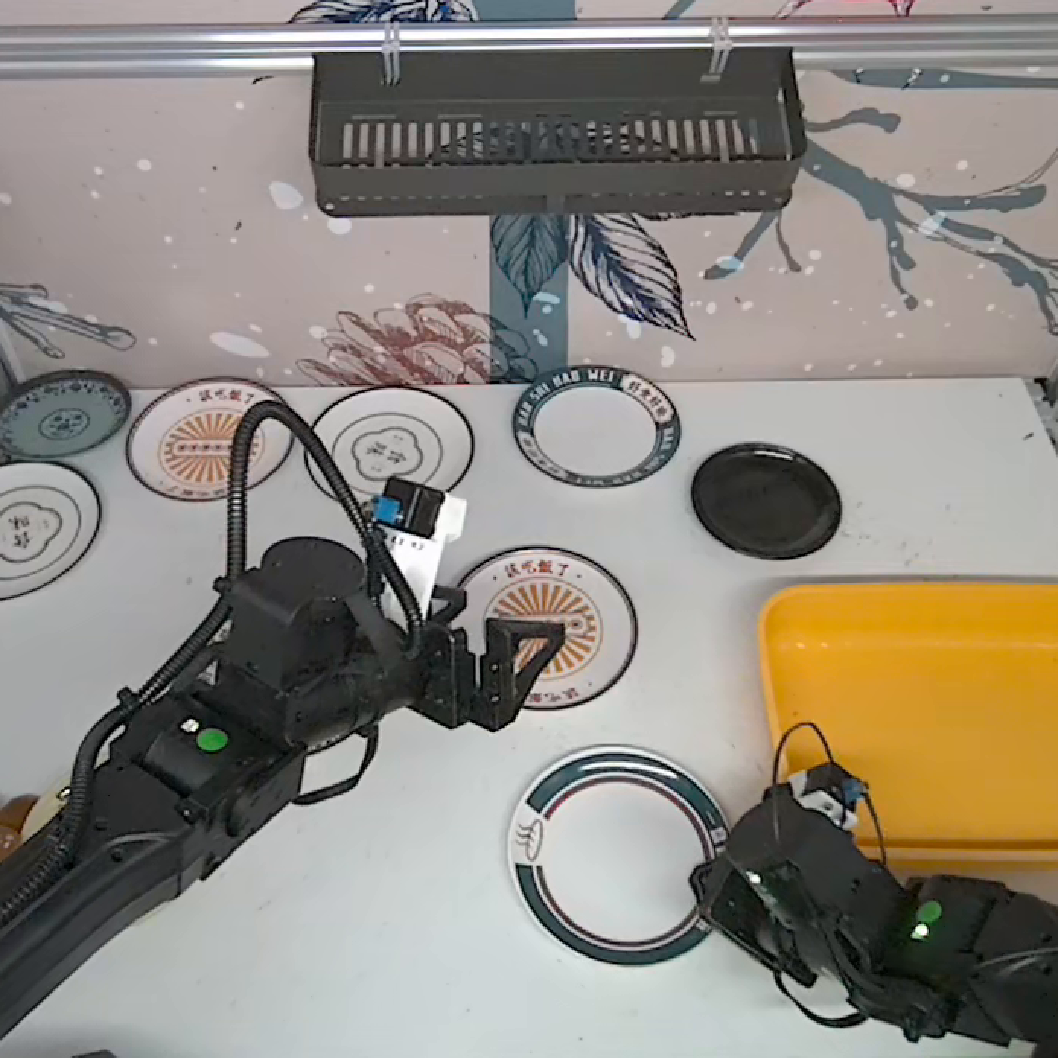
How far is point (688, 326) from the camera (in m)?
1.220
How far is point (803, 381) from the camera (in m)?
1.251
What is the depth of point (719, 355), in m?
1.237
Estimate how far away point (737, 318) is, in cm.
120.6
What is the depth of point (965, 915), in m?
0.625
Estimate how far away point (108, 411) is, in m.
1.213
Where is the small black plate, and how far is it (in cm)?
(766, 501), 112.4 cm
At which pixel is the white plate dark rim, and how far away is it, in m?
(8, 529), 1.112 m
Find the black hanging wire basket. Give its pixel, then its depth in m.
(463, 131), 1.076 m
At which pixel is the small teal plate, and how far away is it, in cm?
(57, 413), 121.4 cm
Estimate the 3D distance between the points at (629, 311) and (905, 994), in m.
0.756
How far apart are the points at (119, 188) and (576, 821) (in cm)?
73.0
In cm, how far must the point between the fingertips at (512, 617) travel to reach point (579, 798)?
23.9
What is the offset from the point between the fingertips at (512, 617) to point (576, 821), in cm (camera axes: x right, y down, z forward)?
5.6, 18.4, 14.4
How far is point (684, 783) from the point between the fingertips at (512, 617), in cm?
25.9
